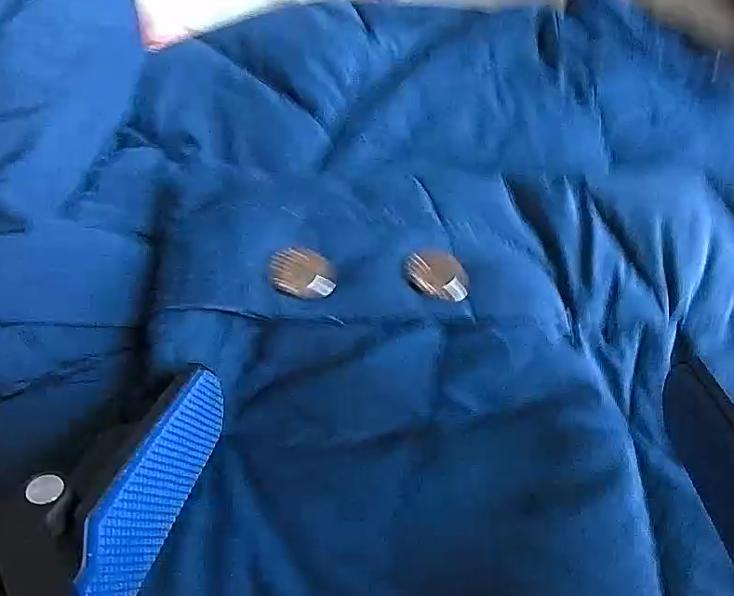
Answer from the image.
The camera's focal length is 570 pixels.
Could you check which is nearer to the camera, the spot at pixel [586, 39] or the spot at pixel [204, 412]?
=> the spot at pixel [204, 412]
Give me the range from the camera to the spot at pixel [106, 502].
=> 7.3 cm
Is the spot at pixel [56, 237] less than 8 cm away from where the picture was taken? Write 1 for yes and 0 for no.
=> 0
Where along the depth axis is the spot at pixel [32, 178], counting from the camera?
=> 13.5 cm
Has the spot at pixel [622, 84] got more than 10 cm of space between it and the camera? Write 1 for yes and 0 for no.
=> 1
